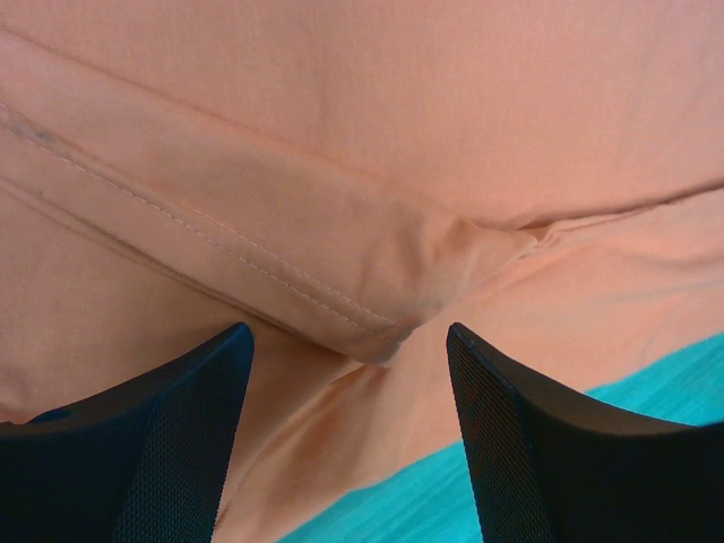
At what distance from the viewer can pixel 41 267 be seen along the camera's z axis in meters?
0.120

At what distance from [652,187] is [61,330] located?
249 millimetres

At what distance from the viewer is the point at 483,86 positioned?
158mm

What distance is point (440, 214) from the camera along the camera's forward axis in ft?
0.537

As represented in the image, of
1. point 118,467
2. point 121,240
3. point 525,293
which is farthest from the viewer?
point 525,293

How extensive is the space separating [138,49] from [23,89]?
1.14 inches

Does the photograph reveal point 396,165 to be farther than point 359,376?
No

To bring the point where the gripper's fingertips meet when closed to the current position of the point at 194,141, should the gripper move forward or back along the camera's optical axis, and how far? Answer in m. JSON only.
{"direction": "back", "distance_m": 0.024}

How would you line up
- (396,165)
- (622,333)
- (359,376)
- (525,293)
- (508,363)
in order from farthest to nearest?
(622,333) > (525,293) > (359,376) > (396,165) > (508,363)

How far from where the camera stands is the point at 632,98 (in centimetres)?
18.9

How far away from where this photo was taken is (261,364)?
157 mm

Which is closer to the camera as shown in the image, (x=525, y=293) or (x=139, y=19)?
(x=139, y=19)

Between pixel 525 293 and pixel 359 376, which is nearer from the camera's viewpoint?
pixel 359 376

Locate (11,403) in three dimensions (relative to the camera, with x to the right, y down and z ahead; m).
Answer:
(-0.102, 0.037, 0.127)

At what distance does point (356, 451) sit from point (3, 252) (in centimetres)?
14.0

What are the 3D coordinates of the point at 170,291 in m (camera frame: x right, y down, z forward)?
(-0.060, 0.004, 0.135)

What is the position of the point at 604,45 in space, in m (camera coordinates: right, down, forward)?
(0.095, -0.092, 0.174)

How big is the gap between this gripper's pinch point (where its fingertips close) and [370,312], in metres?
0.016

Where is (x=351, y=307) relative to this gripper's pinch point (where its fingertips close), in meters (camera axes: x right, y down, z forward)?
(0.001, -0.008, 0.009)

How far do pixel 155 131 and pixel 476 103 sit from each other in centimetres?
10.7

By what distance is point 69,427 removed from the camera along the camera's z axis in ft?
0.215

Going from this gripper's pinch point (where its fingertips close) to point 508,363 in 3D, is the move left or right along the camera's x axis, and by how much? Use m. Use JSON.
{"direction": "right", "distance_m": 0.040}

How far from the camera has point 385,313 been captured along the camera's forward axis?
164 millimetres

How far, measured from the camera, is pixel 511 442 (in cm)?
8.5

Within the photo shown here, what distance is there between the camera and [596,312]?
0.226m

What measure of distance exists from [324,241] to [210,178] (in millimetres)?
41
